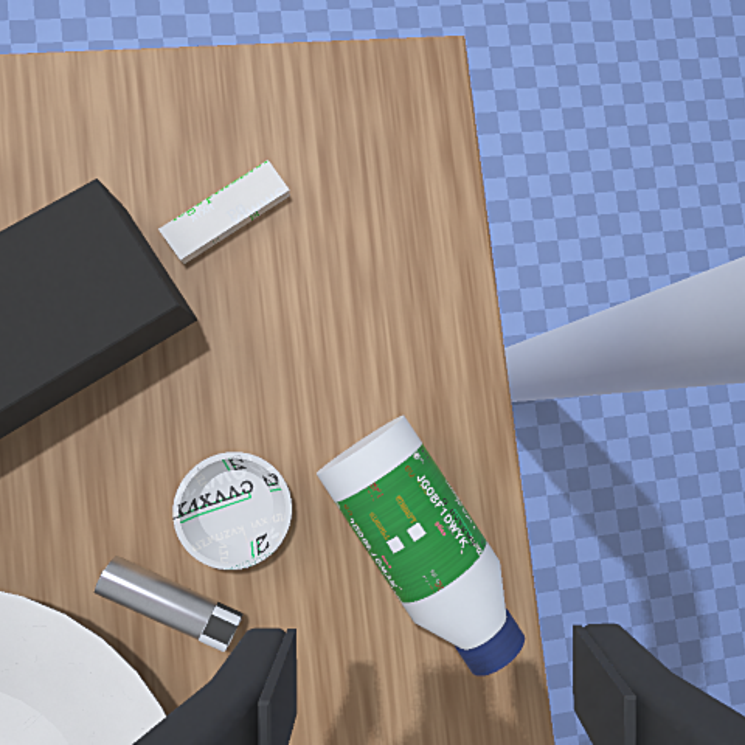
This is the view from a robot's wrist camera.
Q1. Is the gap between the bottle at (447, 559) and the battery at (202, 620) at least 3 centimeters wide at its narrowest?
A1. yes

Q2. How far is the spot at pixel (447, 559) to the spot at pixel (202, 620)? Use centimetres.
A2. 12 centimeters

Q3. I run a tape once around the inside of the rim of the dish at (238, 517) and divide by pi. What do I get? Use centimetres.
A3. 5 centimeters

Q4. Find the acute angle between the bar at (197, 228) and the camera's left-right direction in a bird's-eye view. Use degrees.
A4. 36 degrees

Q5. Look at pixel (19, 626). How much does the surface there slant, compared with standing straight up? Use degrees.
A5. 69 degrees

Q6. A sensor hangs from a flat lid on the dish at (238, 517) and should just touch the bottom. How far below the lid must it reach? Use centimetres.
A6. 1 centimeter

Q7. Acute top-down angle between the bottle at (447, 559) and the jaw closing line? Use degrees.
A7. 57 degrees

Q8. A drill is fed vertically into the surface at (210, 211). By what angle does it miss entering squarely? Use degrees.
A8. 0 degrees

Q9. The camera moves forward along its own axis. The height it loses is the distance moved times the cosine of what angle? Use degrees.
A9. 6 degrees

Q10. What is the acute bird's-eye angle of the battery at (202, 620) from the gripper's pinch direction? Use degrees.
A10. 27 degrees

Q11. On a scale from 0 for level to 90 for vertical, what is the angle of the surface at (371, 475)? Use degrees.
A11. 10 degrees

